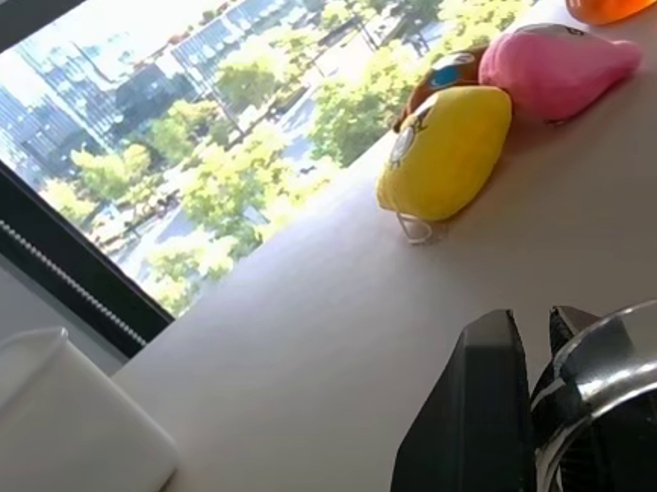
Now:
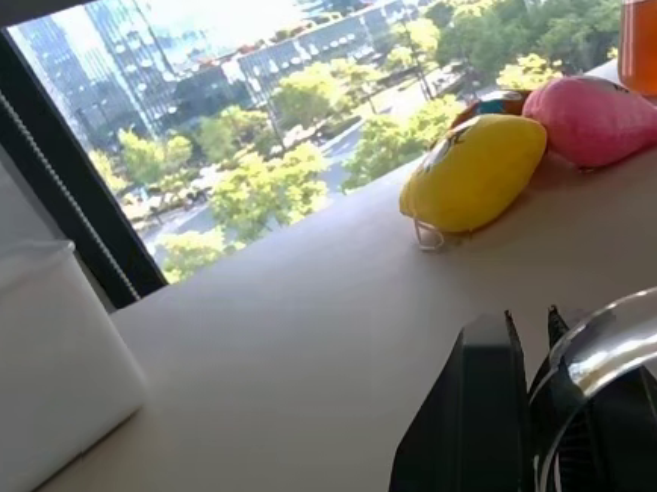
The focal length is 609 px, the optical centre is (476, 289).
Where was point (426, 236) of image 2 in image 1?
[412, 229]
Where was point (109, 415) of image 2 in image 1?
[149, 484]
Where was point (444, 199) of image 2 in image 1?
[421, 189]
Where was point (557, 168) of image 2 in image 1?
[528, 126]
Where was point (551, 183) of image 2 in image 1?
[525, 144]
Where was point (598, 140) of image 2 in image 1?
[563, 92]
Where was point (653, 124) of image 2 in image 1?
[615, 62]
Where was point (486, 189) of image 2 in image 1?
[461, 170]
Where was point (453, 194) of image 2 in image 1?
[429, 182]
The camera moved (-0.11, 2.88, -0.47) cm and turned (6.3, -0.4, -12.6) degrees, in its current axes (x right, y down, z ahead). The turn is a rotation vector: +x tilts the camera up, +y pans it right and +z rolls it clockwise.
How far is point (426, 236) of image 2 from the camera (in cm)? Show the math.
Match in image 1: (412, 229)
Lens distortion: small
With the camera's turn undone = (412, 229) rotated by (-6.3, 0.4, 12.6) degrees = (424, 284)
Shift in y = 284 - 236 = 48 px
Pixels from centre = 284 - 289 = -5 px
Depth = (focal length * move down - pixels from centre * move ahead) / shift = (609 * 2.88 - (-5) * (-0.47)) / 48 = (1753.92 - 2.35) / 48 = 1751.57 / 48 = 36.5 cm
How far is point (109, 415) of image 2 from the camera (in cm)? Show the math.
Match in image 1: (149, 484)
Lens distortion: too large to triangulate
Depth by eye ~ 28.3 cm
